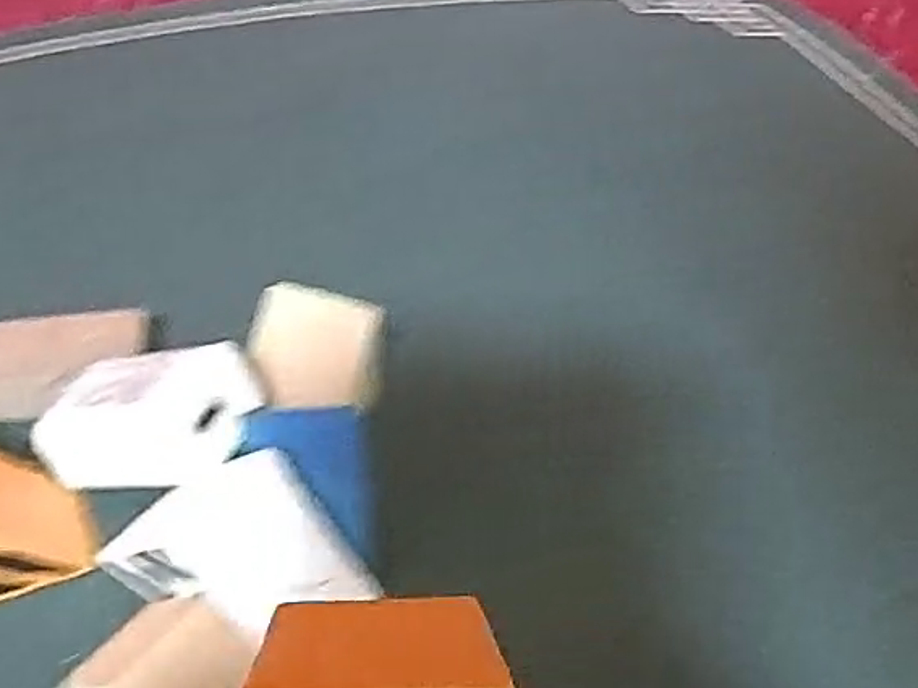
### Looking at this photo, what's the depth of the white block near column 159, row 420? I need it in inches.
8.3

### Check the length of the white block near column 159, row 420. I need it in inches.
2.2

### I'd like the distance from the camera to the blue block near column 321, row 441. I need it in inches.
8.3

